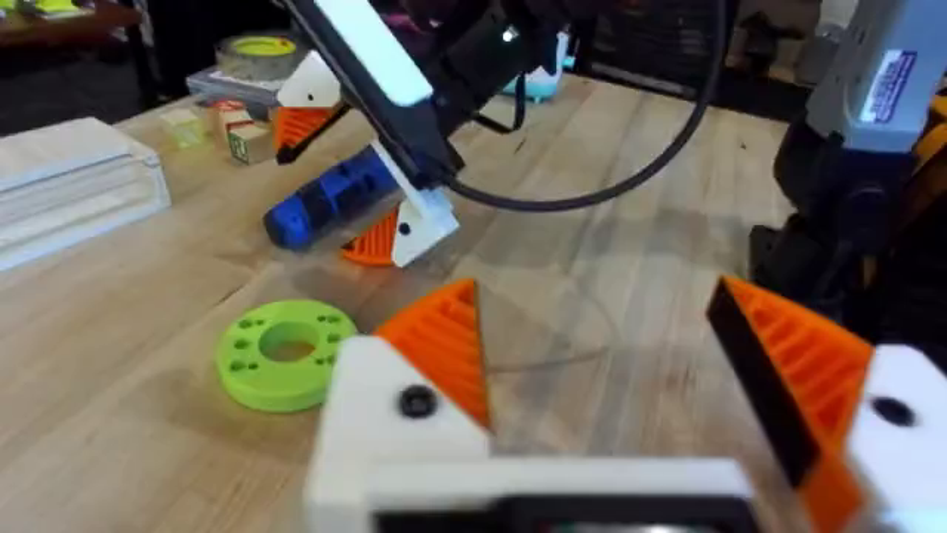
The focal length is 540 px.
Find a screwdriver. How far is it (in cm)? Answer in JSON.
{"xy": [333, 200], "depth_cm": 47.5}
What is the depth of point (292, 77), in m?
0.421
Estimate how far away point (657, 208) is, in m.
0.592
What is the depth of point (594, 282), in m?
0.472
